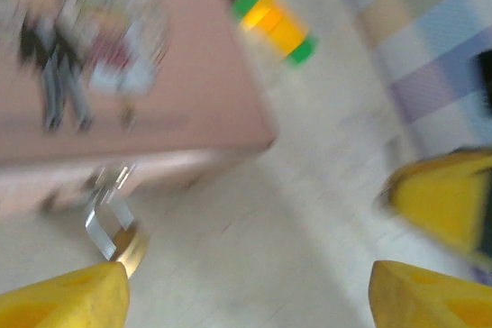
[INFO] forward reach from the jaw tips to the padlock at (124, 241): 4 inches
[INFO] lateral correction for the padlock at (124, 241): left
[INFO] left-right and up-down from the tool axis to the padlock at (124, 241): left: 3 inches, then down: 3 inches
